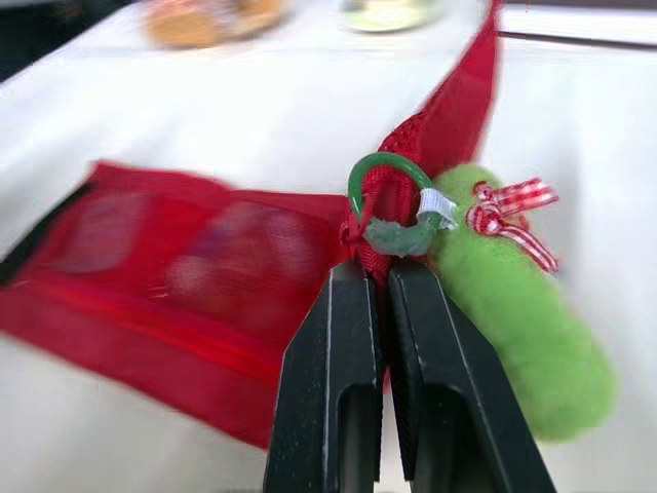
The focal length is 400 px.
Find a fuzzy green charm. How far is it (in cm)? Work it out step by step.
Pixel: (557, 369)
Opposite edges: (437, 179), (589, 427)
Apparent size = √((589 − 437)² + (427 − 179)²) = 291 px
Actual size ≈ 6.7 cm
Depth = focal length × actual size ÷ apparent size = 400 × 6.7 ÷ 291 = 9.2 cm
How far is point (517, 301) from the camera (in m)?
0.090
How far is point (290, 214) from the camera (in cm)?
26.6
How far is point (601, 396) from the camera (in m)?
0.082
